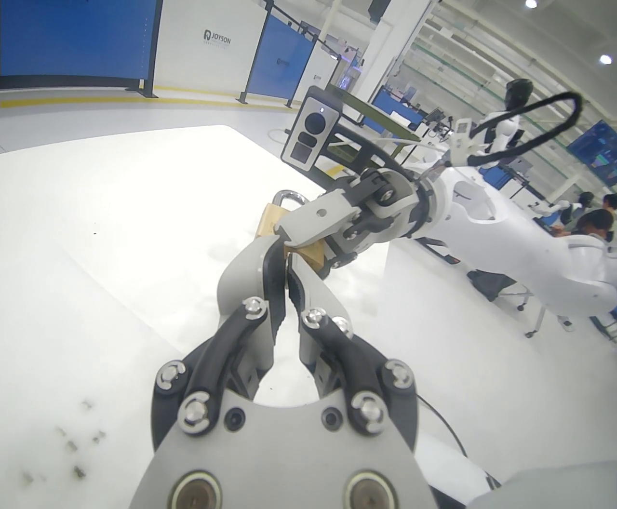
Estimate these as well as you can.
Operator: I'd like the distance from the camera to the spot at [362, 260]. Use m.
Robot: Roughly 0.499 metres.
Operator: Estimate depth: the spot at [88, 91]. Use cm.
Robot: I'd say 159.3 centimetres.
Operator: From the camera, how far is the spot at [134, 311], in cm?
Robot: Roughly 23.4 centimetres.
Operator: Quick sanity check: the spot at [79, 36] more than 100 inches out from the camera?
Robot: No
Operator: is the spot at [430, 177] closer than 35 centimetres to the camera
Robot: Yes
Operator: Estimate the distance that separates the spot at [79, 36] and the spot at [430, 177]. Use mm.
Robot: They're about 2312 millimetres apart.
